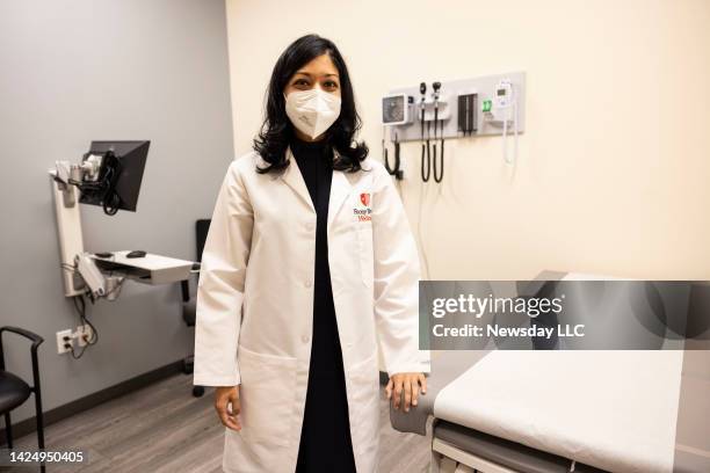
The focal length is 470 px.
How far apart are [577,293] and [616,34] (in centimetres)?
99

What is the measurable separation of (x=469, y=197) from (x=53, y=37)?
2018 millimetres

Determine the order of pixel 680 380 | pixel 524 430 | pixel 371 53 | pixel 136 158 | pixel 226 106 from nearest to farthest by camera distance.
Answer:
pixel 524 430
pixel 680 380
pixel 136 158
pixel 371 53
pixel 226 106

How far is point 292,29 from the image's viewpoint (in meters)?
2.61

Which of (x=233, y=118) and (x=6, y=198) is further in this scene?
(x=233, y=118)

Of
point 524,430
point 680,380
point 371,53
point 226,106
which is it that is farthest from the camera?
point 226,106

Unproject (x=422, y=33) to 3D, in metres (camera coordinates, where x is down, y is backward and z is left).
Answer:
(-0.96, -2.19, -0.32)

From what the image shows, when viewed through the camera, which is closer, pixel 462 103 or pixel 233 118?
pixel 462 103

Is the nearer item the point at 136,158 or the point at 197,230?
the point at 136,158

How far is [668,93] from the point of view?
66.6 inches

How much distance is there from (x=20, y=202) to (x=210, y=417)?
1.29m

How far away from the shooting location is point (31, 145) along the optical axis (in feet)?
6.70

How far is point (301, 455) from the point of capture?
43.4 inches

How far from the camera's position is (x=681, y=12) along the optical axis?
64.7 inches

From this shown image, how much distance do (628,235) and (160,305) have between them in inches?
92.8

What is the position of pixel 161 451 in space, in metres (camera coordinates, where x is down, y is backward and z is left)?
(0.91, -1.96, 0.82)

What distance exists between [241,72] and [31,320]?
1755 millimetres

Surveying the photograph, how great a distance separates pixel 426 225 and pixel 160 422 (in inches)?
62.5

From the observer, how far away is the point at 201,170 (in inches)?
109

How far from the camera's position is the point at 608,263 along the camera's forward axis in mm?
1876

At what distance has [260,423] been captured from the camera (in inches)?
42.4

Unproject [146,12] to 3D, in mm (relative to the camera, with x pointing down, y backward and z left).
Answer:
(-1175, -2436, 1090)

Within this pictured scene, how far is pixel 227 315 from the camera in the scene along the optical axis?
1083 millimetres
